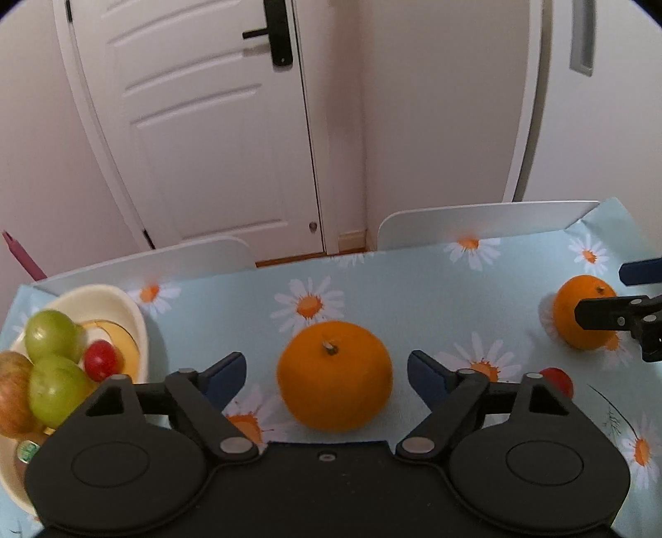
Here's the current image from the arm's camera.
### For a two-finger grasp, how wide is the orange near [334, 372]?
(A) 10.0 cm
(B) 5.7 cm
(B) 5.7 cm

